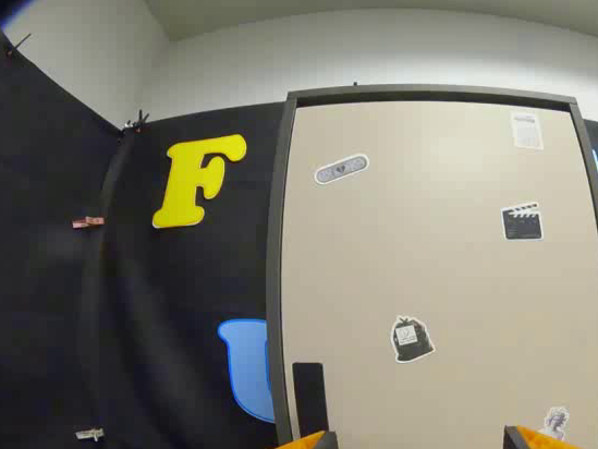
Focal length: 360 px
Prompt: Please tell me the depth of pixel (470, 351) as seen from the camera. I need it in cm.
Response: Its depth is about 29.1 cm.

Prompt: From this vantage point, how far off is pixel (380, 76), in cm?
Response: About 110.4 cm from the camera.

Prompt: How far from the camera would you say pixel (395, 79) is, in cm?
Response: That's 109.5 cm.

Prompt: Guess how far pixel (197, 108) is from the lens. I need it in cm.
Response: Close to 115.5 cm.

